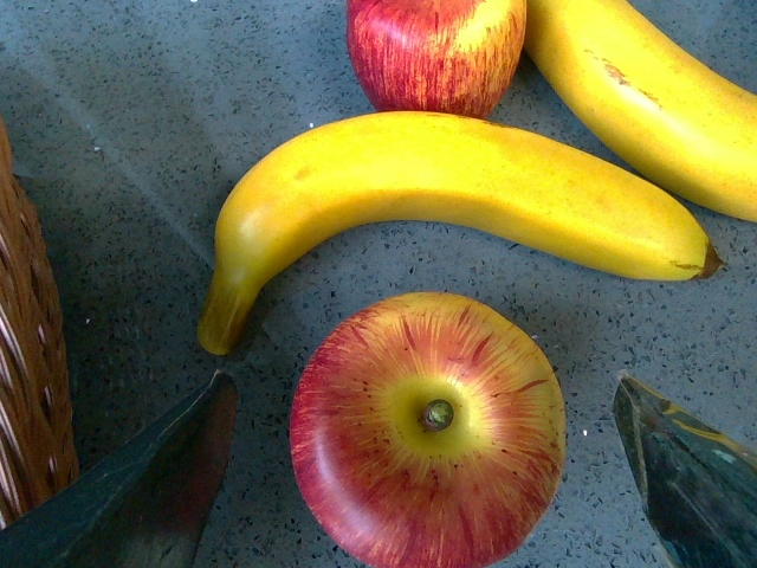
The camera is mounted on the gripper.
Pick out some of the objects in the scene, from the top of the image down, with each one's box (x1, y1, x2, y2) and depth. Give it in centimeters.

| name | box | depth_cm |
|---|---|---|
| yellow banana | [525, 0, 757, 221] | 17.3 |
| red apple | [347, 0, 526, 118] | 16.3 |
| yellow banana | [199, 111, 722, 354] | 16.3 |
| brown wicker basket | [0, 120, 78, 529] | 11.5 |
| red apple | [290, 292, 565, 568] | 11.3 |

